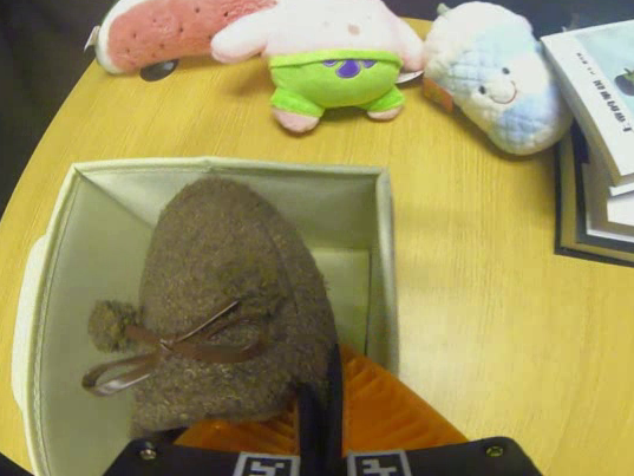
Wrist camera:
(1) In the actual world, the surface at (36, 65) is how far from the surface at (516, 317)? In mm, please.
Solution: Around 1096 mm
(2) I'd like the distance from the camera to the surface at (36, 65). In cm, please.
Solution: Around 67.4 cm
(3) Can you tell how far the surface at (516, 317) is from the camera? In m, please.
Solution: Around 0.311 m
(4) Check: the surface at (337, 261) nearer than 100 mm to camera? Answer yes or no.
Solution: No
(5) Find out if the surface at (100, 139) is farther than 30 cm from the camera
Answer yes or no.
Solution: Yes
